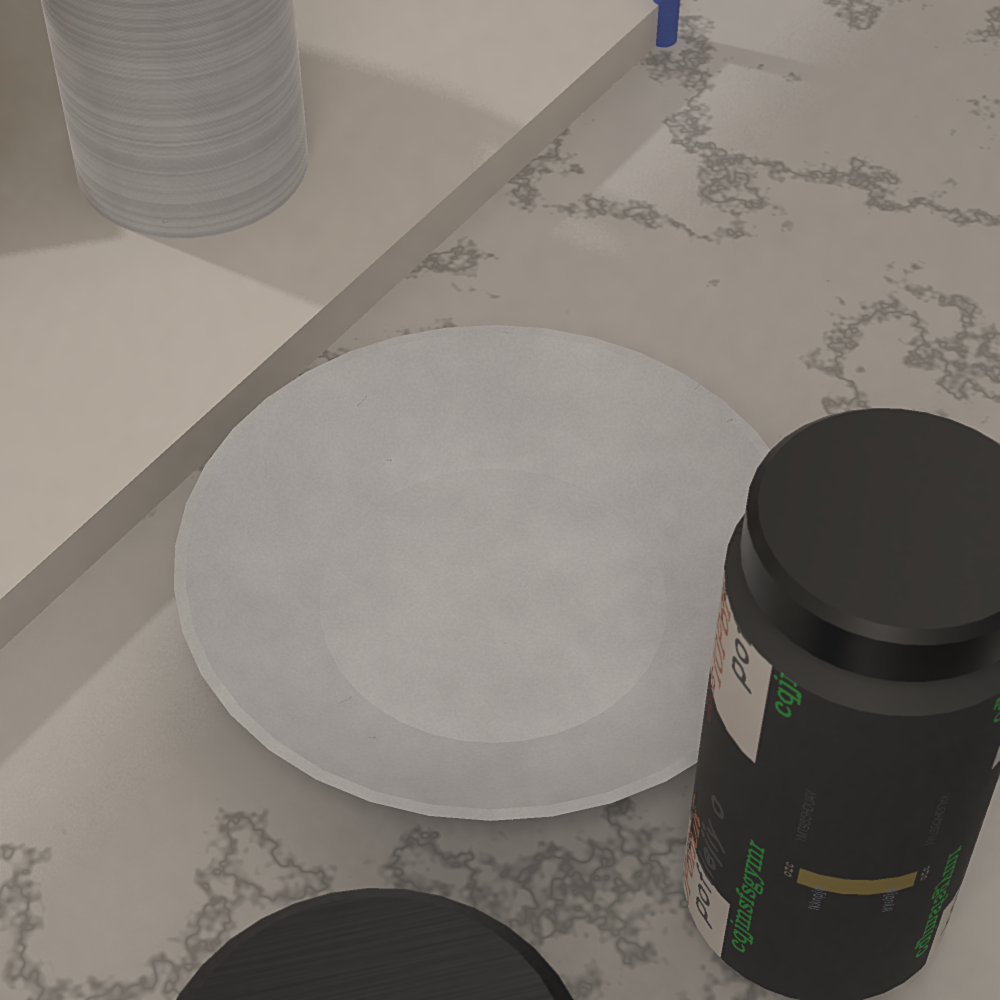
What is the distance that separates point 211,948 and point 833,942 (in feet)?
0.466

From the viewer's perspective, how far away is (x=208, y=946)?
45.7 cm

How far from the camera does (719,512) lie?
1.723 feet

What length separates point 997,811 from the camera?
1.579ft

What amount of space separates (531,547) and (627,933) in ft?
0.376

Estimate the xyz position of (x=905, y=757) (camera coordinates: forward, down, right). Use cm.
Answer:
(36.8, 4.8, 7.5)

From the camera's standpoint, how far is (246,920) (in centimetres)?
46.2

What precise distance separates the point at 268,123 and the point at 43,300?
0.272 feet

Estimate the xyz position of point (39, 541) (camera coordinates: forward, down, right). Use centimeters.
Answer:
(51.5, 1.1, -12.0)

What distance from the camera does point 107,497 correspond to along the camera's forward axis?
1.723ft

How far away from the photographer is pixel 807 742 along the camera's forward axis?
1.220ft

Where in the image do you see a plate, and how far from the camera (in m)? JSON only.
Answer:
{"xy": [470, 569], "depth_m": 0.525}

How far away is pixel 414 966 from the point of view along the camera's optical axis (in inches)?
13.11

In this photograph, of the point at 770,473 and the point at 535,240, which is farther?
the point at 535,240

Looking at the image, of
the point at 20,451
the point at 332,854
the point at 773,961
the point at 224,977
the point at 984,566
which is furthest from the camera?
the point at 20,451

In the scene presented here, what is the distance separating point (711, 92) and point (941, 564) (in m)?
0.345

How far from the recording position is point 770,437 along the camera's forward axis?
22.14 inches

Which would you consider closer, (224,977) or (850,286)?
(224,977)
